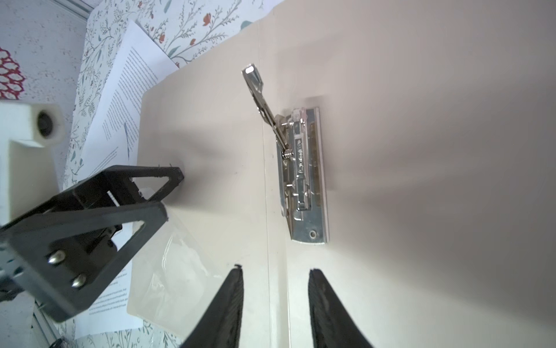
Looking at the gripper, is the metal clip seen at x=296, y=129 off to its left or its right? right
How far is the metal clip seen at x=296, y=129 from the tool's pointing line, up or down, in the wrist camera image? up 0.041 meters
After going 0.2 meters forward, am I still short of the metal clip seen at x=296, y=129? no
